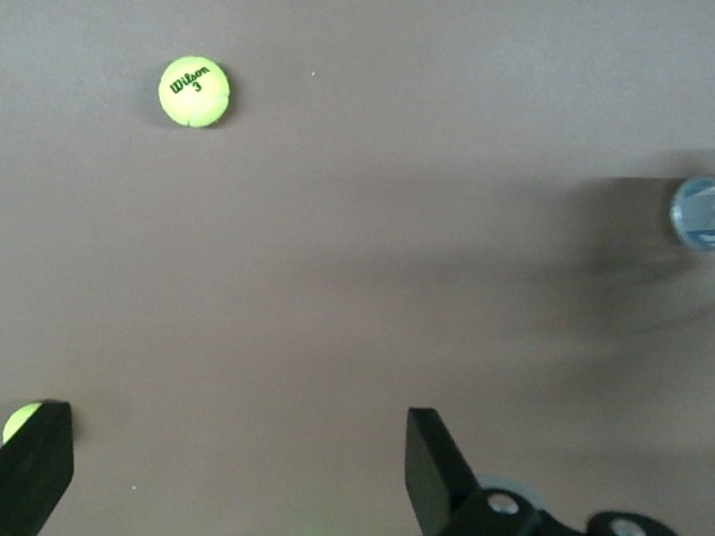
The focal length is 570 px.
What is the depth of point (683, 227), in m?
0.585
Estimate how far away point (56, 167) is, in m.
0.609
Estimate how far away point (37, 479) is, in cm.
13.0
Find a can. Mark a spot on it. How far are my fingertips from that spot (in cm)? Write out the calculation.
Where the fingertips would meet: pixel (240, 439), depth ≈ 16.4 cm
Can: pixel (705, 202), depth ≈ 56.7 cm
Forward = object depth − fingertip depth = 56.7 − 16.4 = 40.3 cm
Right of the fingertips ≈ 44.3 cm
Down from the fingertips ≈ -8.4 cm
Distance = √(forward² + right² + down²) = √(40.3² + 44.3² + (-8.4)²) = 60.5 cm
